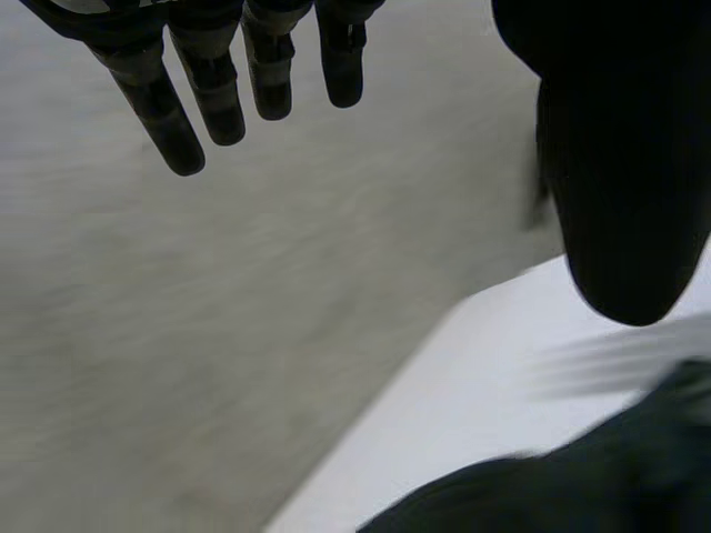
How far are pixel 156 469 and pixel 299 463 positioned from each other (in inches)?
7.97

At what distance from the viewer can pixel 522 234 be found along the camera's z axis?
1135mm

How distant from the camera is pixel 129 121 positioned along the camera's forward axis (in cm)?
68.8

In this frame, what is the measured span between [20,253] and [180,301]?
206 millimetres

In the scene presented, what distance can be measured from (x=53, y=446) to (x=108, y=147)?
0.43 m

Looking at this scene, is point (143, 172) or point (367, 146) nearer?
point (143, 172)

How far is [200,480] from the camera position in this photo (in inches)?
23.06

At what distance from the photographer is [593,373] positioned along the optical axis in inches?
15.58

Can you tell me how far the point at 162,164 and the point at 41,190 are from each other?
0.558 feet

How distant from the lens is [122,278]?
616 millimetres

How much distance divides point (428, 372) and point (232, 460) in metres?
0.32

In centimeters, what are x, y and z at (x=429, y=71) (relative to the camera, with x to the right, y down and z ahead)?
(19.1, -52.1, 113.8)

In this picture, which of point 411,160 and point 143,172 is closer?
point 143,172

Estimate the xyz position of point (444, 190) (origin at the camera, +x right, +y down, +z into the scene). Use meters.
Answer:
(0.208, -0.188, 1.029)

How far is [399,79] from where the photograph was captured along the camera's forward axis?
41.96 inches

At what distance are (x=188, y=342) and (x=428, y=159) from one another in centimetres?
68.2

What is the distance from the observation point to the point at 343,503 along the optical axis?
506 mm

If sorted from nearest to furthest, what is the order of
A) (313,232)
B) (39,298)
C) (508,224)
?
1. (39,298)
2. (313,232)
3. (508,224)

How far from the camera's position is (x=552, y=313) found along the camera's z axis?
0.57 metres

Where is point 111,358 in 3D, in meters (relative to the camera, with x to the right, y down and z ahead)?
(-0.327, 0.117, 0.577)

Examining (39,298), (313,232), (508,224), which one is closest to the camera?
(39,298)

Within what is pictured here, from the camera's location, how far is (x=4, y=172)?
1.908 ft

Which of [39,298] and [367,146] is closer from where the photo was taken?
[39,298]
